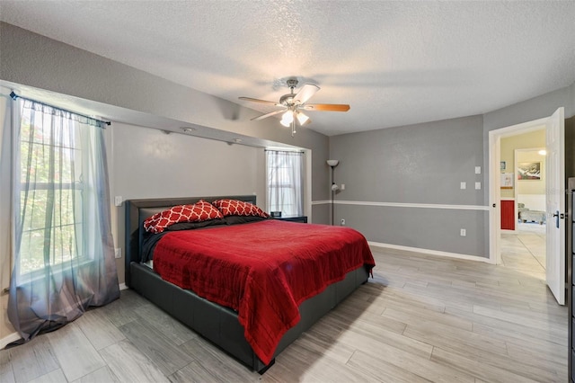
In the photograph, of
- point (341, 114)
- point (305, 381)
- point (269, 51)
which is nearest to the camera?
point (305, 381)

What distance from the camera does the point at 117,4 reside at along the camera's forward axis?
1.54 meters

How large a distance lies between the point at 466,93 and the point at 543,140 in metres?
4.64

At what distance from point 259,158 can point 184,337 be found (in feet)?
10.4

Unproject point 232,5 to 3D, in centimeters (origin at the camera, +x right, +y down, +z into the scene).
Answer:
(-36, -121, 154)

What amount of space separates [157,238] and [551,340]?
373 cm

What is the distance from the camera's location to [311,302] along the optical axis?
6.73ft

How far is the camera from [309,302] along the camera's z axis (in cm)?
203

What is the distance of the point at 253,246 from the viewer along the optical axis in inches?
83.0

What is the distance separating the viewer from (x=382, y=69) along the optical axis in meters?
2.36

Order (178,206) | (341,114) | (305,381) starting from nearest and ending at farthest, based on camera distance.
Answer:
(305,381)
(178,206)
(341,114)

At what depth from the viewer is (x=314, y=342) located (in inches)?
75.9

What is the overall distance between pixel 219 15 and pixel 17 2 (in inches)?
49.6

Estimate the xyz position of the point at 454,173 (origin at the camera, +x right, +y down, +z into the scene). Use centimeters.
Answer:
(292, -31, 415)

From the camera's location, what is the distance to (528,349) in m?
1.82

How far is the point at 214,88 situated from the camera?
2.83 metres

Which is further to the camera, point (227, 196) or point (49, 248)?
point (227, 196)

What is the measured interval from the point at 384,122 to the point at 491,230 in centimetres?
246

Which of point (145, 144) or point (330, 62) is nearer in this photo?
point (330, 62)

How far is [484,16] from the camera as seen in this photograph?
1646mm

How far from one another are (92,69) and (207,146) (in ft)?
5.74

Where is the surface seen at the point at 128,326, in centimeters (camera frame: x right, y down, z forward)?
(-144, 122, 213)

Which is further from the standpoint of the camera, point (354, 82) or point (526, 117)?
point (526, 117)
